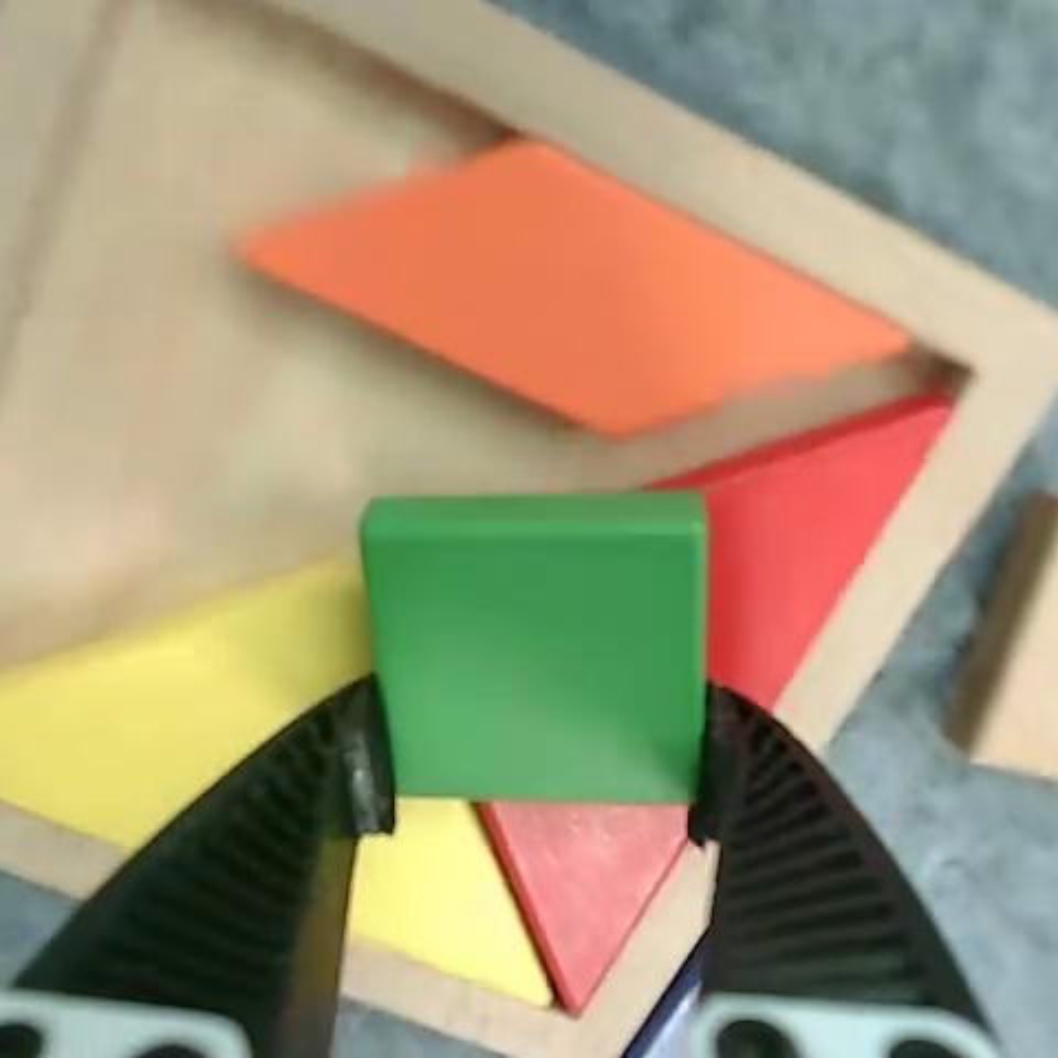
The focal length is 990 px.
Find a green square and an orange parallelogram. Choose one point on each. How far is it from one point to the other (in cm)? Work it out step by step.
Green square: at (536, 640), depth ~ 10.4 cm
Orange parallelogram: at (574, 287), depth ~ 10.7 cm
Offset in the image plane ~ 3.8 cm
Depth offset = 10.7 - 10.4 = 0.3 cm
Distance = sqrt(offset in the image plane**2 + depth offset**2) = sqrt(3.8**2 + 0.3**2) = 3.8 cm
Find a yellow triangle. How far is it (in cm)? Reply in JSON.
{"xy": [146, 715], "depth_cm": 12.3}
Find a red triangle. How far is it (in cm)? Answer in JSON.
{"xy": [810, 519], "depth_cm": 11.5}
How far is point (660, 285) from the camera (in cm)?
10.7
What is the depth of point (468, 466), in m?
0.122
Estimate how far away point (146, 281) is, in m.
0.115
